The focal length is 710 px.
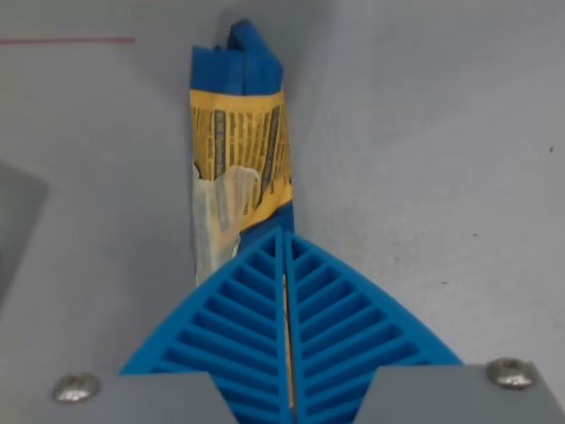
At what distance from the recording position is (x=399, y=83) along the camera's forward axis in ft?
0.78

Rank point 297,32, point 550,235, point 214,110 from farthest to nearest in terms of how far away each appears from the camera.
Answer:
point 550,235
point 297,32
point 214,110

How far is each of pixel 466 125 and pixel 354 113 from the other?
38mm

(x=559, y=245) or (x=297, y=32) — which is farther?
(x=559, y=245)

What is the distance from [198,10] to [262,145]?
51 mm

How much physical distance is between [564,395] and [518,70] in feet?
0.43

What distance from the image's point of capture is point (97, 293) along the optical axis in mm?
266

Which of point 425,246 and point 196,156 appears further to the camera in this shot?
point 425,246

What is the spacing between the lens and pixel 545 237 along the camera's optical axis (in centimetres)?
25.7

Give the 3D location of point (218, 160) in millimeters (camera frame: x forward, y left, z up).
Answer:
(211, 19, 15)

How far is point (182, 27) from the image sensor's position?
9.10 inches

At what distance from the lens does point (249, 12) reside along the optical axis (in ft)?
0.75

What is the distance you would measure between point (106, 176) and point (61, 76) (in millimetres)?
36

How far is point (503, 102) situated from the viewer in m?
0.24

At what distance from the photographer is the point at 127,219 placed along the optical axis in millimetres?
255

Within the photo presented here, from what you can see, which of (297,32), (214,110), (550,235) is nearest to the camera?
(214,110)

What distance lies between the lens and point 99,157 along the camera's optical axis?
9.71 inches

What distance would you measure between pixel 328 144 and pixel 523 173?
68mm

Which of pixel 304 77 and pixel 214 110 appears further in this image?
pixel 304 77

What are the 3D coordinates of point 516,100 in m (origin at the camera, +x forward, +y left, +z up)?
(0.239, -0.077, 0.037)

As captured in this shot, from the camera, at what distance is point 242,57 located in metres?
0.20

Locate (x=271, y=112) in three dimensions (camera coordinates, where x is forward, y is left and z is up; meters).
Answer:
(0.208, 0.003, 0.029)

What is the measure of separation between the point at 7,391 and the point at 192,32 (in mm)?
160
